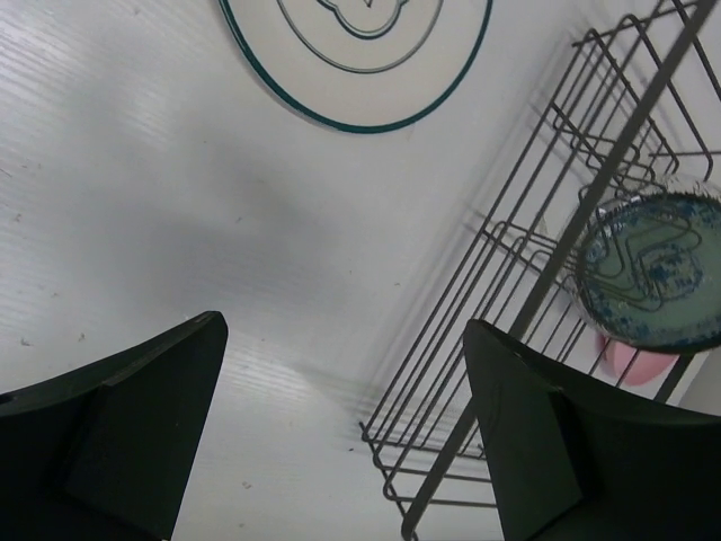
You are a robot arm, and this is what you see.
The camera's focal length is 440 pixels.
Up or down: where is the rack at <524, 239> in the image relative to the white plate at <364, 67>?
down
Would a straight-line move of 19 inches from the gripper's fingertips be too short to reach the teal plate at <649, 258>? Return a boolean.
false
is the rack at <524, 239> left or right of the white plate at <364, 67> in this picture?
right
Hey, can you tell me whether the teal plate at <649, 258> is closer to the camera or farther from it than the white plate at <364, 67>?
farther
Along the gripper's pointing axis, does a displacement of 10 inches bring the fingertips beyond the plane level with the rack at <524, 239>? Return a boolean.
true
